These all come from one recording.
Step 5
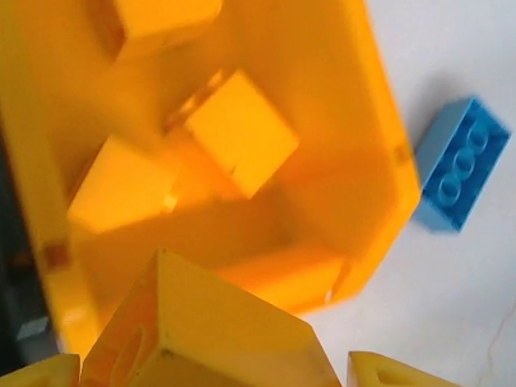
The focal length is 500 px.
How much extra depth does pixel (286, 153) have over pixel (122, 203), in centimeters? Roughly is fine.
3
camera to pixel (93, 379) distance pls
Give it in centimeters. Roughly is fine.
8
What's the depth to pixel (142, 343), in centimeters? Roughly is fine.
7
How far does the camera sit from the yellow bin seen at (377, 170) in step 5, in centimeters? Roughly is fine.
17
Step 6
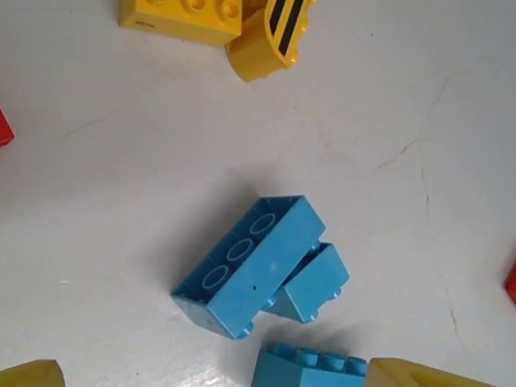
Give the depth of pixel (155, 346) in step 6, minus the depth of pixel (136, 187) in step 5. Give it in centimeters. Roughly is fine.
3
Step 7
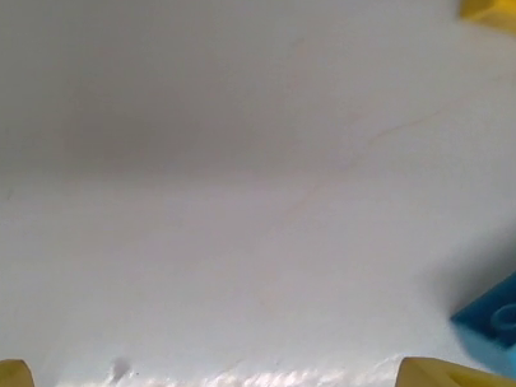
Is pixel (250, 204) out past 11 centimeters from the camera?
yes
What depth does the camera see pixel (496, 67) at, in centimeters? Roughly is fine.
20
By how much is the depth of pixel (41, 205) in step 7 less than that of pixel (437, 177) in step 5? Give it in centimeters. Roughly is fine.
9
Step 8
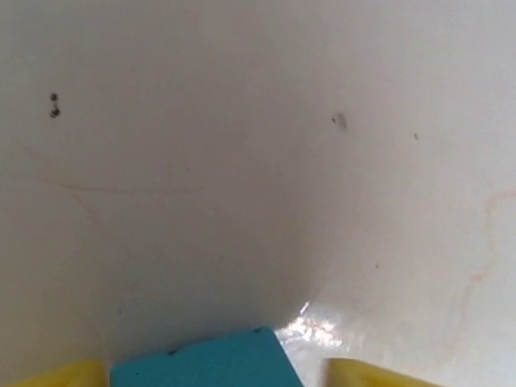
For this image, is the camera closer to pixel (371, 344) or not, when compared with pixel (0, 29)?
no
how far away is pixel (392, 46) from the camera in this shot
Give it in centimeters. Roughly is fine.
9
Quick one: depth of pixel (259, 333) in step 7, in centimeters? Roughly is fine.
18
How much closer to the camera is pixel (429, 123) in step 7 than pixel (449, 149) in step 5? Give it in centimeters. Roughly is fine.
7
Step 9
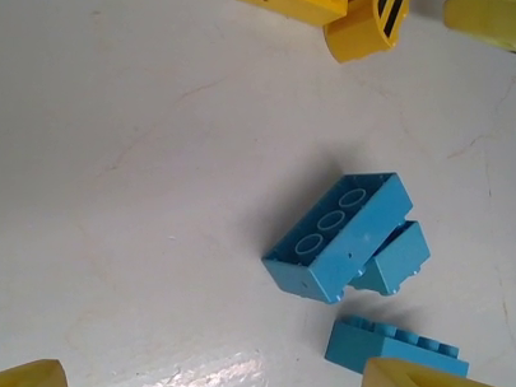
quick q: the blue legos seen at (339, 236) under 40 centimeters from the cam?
yes
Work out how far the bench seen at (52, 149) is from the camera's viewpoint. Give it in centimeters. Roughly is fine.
17
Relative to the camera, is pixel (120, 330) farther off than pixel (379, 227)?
no
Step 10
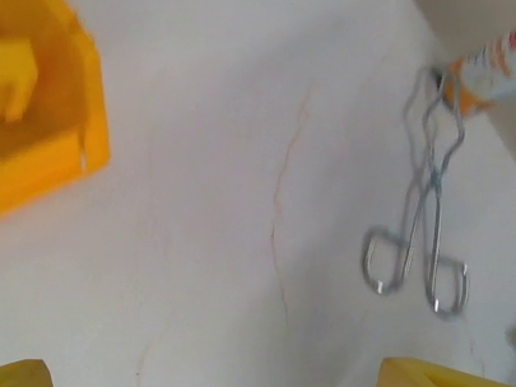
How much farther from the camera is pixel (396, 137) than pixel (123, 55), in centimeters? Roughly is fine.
12
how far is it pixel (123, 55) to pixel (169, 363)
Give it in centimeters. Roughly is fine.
19
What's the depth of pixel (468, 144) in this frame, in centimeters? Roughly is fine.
48
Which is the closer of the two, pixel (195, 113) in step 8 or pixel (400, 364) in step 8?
pixel (195, 113) in step 8
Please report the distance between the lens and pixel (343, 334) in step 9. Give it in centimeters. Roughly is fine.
24
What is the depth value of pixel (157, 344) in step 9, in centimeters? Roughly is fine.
19
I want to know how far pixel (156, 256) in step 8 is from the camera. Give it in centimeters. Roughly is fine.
9
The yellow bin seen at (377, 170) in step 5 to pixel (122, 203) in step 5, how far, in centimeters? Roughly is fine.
9
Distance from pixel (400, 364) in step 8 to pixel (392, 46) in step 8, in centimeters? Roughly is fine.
7
